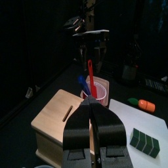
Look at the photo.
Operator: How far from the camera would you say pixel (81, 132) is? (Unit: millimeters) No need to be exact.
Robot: 75
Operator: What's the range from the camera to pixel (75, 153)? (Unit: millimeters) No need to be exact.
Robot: 70
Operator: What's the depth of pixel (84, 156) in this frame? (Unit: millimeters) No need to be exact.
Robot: 70
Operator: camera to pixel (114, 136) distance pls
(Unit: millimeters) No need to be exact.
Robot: 73
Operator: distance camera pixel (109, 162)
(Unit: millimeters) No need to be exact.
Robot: 70
